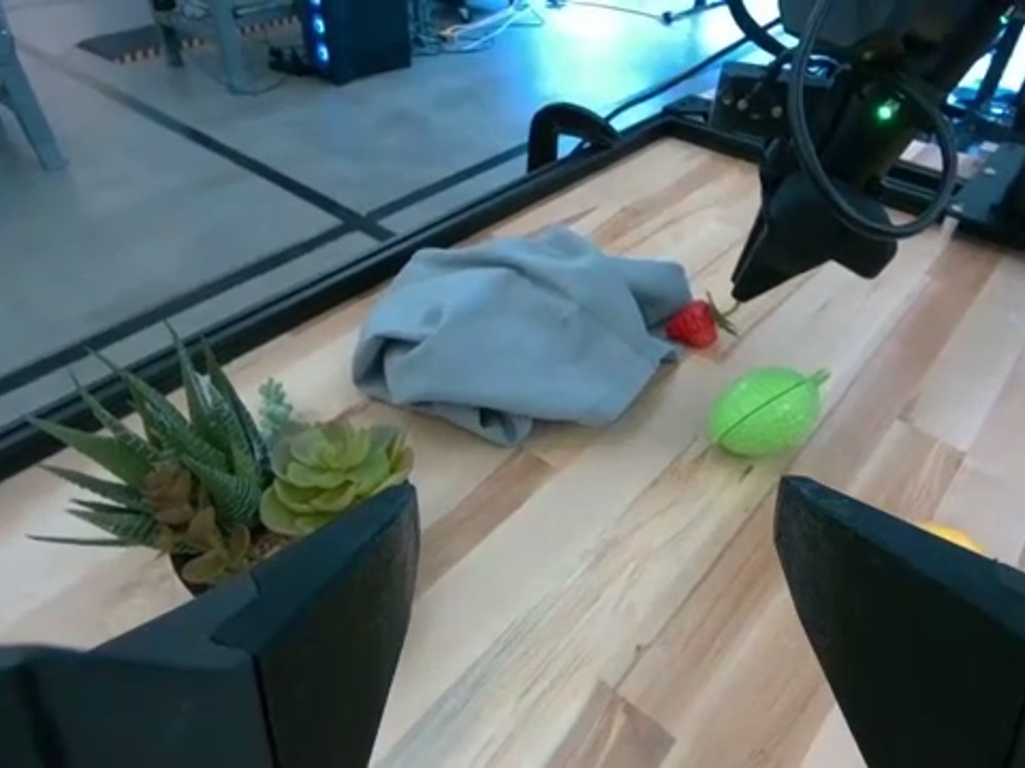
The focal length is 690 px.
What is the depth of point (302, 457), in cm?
29.8
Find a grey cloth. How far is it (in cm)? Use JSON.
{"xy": [511, 340], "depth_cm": 41.3}
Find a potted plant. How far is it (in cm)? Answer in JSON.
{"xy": [227, 483], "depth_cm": 26.7}
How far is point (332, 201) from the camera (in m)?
2.47
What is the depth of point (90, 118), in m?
2.99
